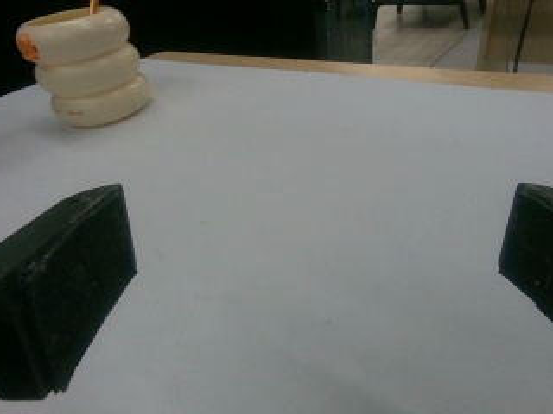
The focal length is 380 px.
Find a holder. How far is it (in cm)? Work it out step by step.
Position in the image: (88, 66)
Edges: (37, 84), (134, 48)
Size in the image = sqrt((134 - 37)^2 + (84 - 48)^2) = 103 px
Actual size: about 10.0 cm
Distance = focal length * actual size / size in the image = 380 * 10.0 / 103 = 36.9 cm
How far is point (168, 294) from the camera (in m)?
0.19
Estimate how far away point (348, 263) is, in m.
0.19
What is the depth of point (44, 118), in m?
0.43
